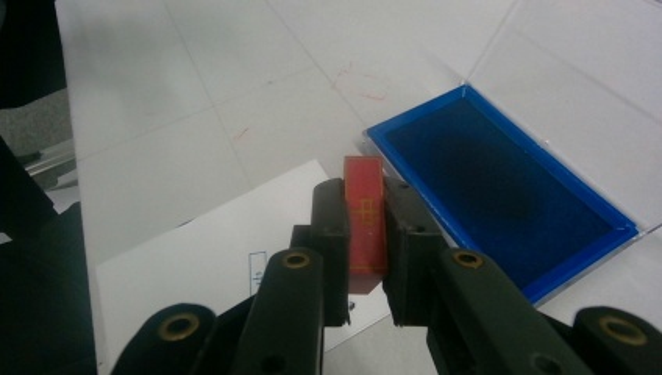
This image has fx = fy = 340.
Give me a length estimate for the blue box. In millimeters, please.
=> Around 131 millimeters
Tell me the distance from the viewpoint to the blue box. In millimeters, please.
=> Around 184 millimeters
